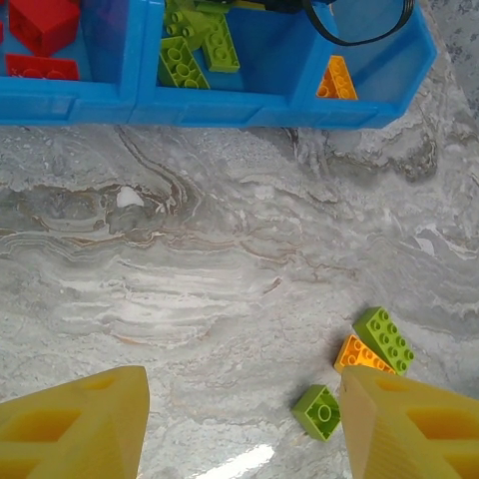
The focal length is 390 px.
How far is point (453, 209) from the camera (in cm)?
53.0
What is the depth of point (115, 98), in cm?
27.1
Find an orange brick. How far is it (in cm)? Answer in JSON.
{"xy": [354, 353], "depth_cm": 36.2}
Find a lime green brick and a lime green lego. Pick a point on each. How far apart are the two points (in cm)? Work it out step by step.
Lime green brick: at (179, 70), depth ≈ 35.0 cm
Lime green lego: at (316, 411), depth ≈ 32.1 cm
Gap in the image plane ≈ 31.6 cm
Depth gap = 35.0 - 32.1 = 2.9 cm
Straight-line distance = sqrt(gap in the image plane^2 + depth gap^2) = sqrt(31.6^2 + 2.9^2) = 31.7 cm
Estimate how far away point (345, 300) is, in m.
0.396
